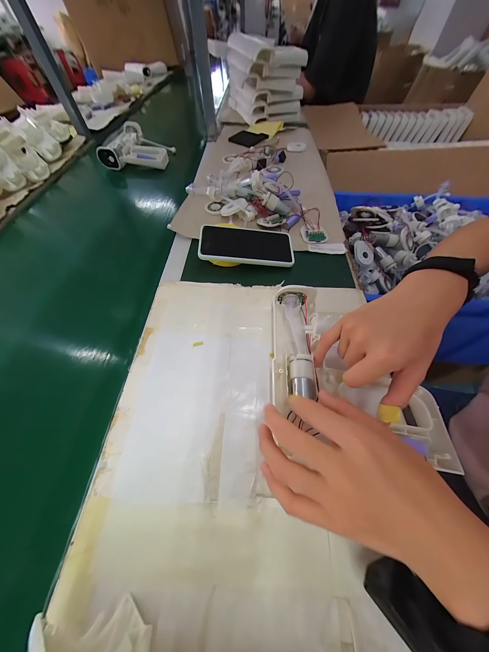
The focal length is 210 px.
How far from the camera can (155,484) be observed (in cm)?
20.4

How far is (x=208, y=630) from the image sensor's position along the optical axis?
0.520 feet

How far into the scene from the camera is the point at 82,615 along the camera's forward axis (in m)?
0.161

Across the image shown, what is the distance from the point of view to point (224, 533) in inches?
7.40

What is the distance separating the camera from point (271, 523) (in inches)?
7.60

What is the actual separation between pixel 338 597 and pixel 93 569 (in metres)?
0.207

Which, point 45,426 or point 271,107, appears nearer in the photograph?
point 45,426

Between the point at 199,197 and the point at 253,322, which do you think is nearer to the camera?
the point at 253,322

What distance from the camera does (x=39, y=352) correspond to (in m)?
0.657

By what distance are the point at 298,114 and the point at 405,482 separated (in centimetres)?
107.9

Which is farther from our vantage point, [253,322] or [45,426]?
[45,426]

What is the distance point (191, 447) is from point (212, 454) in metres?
0.023

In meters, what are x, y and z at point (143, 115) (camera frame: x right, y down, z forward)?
(-0.631, -1.311, 1.290)

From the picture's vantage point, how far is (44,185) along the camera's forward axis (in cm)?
59.3

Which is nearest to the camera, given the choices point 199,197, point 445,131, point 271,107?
point 199,197

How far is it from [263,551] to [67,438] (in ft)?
2.228

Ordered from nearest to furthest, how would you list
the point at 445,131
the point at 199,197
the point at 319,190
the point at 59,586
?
the point at 59,586 < the point at 199,197 < the point at 319,190 < the point at 445,131

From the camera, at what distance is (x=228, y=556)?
0.181 meters

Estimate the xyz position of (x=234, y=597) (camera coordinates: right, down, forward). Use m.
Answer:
(-0.008, 0.219, 0.168)

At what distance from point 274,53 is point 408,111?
0.634 metres

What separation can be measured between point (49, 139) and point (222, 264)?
0.807m

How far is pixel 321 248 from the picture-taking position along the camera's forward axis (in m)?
0.398

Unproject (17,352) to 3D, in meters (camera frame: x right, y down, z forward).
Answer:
(-0.678, 0.078, 0.619)
